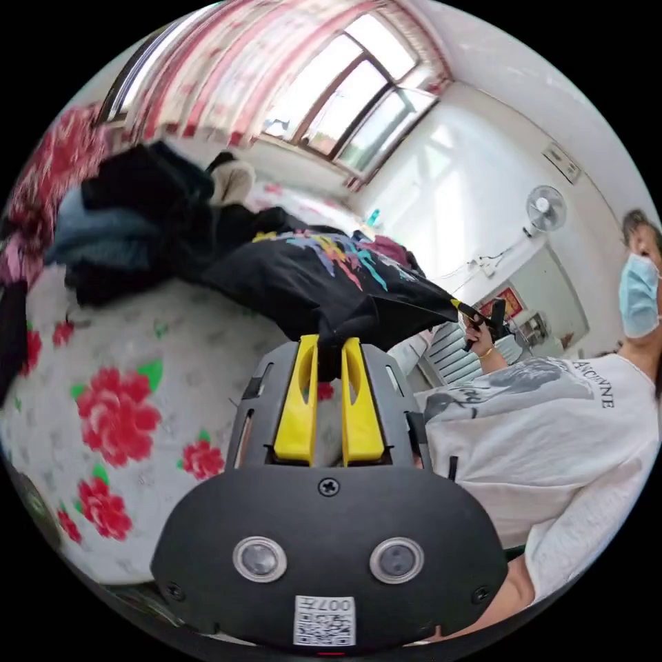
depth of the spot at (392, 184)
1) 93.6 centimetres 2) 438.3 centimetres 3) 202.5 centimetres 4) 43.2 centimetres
3)

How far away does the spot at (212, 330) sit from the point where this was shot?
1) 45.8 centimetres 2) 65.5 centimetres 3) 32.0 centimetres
1)

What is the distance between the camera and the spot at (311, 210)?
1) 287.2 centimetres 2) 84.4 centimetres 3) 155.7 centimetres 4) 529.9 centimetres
3)

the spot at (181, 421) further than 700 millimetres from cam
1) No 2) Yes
1)

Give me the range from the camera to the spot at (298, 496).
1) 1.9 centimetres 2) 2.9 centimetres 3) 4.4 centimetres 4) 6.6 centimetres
3)

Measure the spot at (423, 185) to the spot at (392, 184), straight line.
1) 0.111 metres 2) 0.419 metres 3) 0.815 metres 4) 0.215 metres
2)

